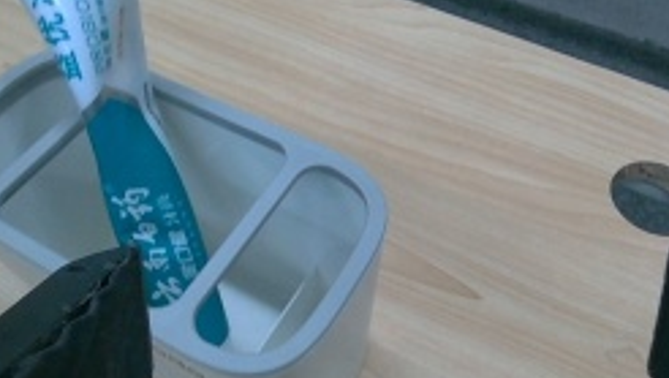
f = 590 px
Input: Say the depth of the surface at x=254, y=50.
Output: About 389mm from the camera.
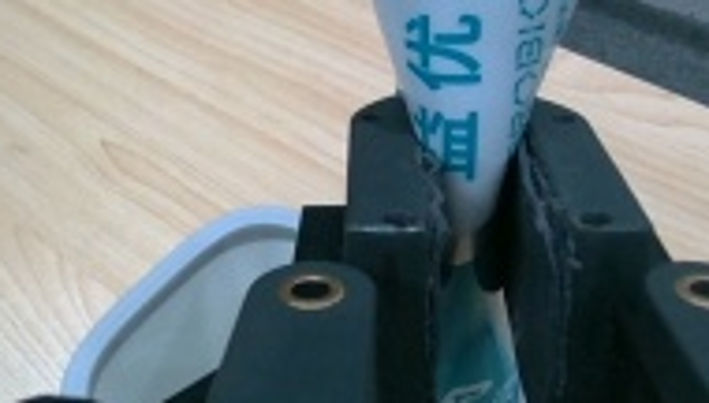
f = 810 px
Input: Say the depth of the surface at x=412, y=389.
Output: About 82mm from the camera.
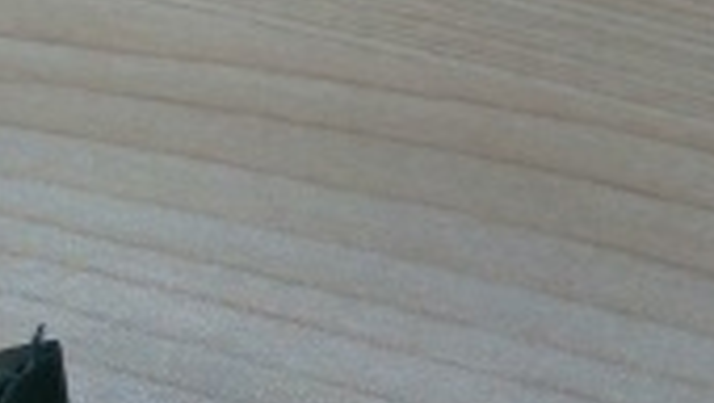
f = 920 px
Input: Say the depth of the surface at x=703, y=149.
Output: About 117mm from the camera.
